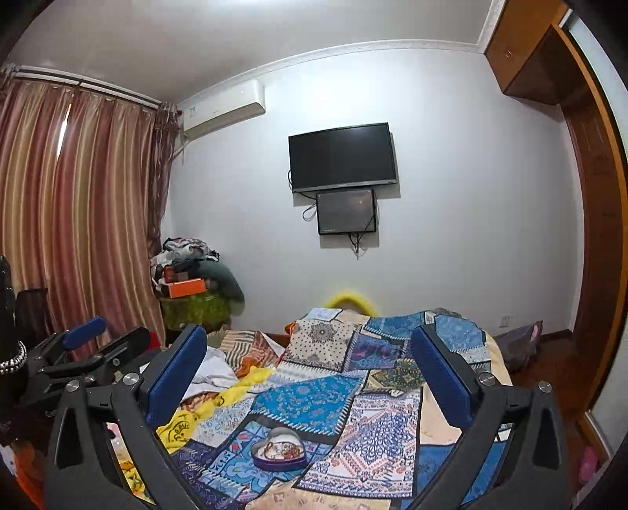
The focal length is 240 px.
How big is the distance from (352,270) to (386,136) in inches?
38.33

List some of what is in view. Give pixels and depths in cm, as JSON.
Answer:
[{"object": "jewelry", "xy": [279, 448], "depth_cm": 34.4}]

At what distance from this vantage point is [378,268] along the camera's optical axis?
1635 mm

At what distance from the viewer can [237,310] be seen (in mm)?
2051

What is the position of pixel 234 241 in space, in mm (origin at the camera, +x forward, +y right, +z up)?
(1969, -602, 152)

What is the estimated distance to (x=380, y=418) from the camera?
0.39 meters

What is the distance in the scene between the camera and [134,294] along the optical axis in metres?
1.58

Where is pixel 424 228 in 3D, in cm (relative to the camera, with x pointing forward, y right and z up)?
(149.3, 79.9, 21.0)

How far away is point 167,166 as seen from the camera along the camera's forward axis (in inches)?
80.09

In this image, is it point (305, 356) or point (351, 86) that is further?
point (351, 86)

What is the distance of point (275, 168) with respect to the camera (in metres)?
1.78

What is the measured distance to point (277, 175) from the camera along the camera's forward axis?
1.79 metres

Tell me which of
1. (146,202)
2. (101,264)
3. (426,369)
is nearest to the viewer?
(426,369)

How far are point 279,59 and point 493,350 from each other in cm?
249.6

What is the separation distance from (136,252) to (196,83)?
1691 millimetres

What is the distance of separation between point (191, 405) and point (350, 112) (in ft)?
6.49

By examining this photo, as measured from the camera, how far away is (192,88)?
178.3 cm

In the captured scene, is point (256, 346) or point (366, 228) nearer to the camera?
point (256, 346)
